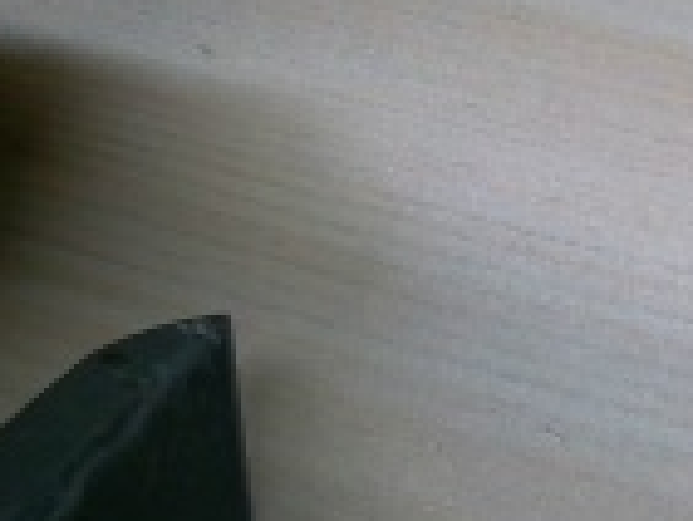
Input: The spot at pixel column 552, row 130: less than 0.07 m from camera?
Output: no
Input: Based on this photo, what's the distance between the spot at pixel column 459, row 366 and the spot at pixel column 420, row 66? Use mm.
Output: 41 mm
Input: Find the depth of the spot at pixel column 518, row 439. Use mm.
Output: 104 mm
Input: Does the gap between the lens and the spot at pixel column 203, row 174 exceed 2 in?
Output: yes
